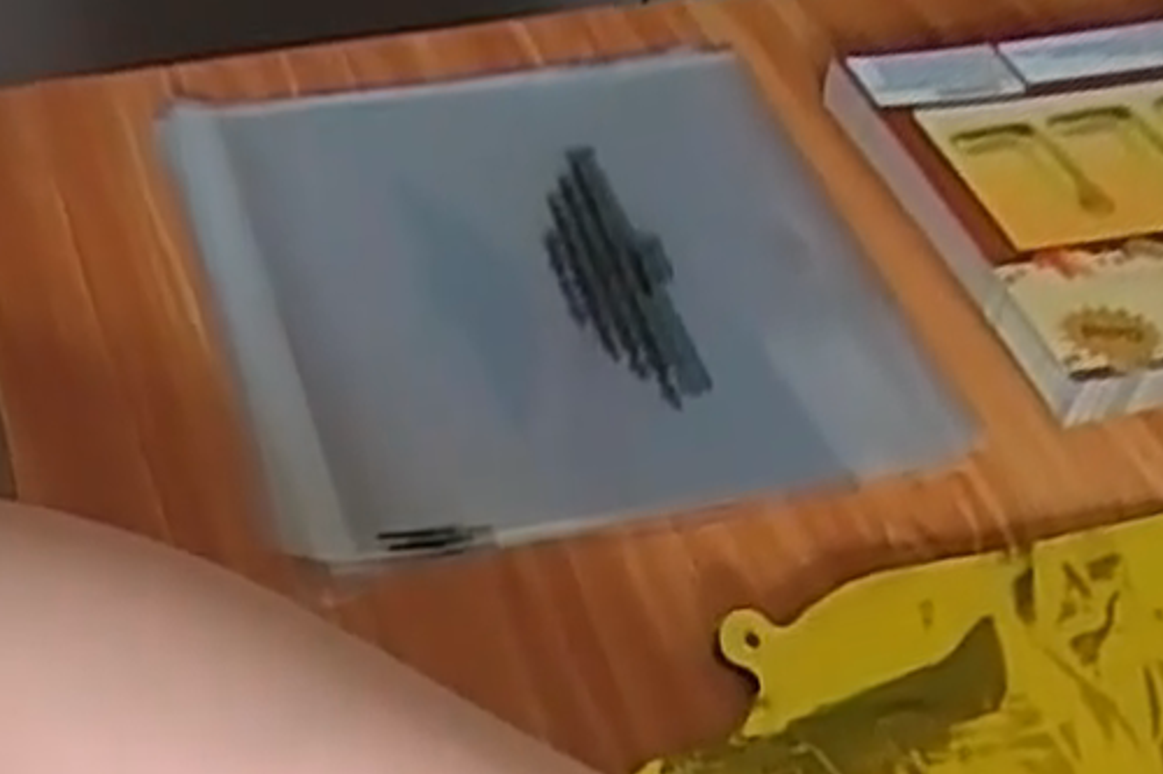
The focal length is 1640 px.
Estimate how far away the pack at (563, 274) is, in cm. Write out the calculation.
Edge pixels: (231, 373), (875, 269)
Real span ≈ 19.8 cm
Apparent span = √((875 - 231)² + (373 - 269)²) = 652 px
Depth = focal length × real span / apparent span = 1640 × 19.8 / 652 = 49.8 cm
